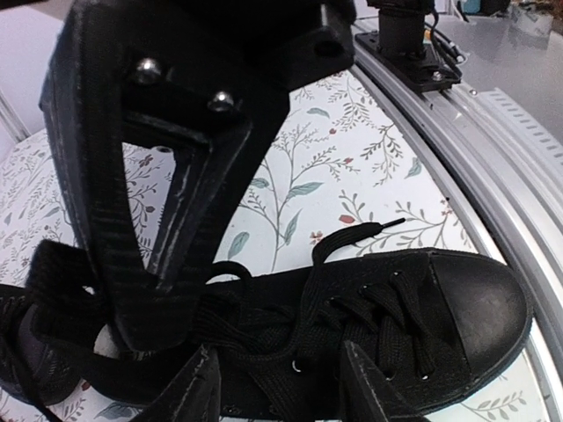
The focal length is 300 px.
Can you tell how far the spot at (354, 156) is from the camera? A rough figure will do. Reply in plain English.
That's 25 cm.
So how far away from us is the spot at (493, 169) in this picture? A rough figure will do. Reply in plain English.
21 cm from the camera.
Can you measure the spot at (493, 169) to the spot at (463, 389)? A rough figure will do. Reply in plain English.
I get 19 cm.
what depth is the spot at (463, 389) at
A rough figure will do. Reply in plain English.
The depth is 9 cm.
How far is the spot at (219, 143) from me, looking through this camera? A rough figure will do. Reply in plain English.
Approximately 8 cm.
Is it more than 2 cm from the camera to the spot at (76, 89)?
yes
Taking 7 cm as the threshold, is the spot at (500, 256) beyond it from the camera?
yes
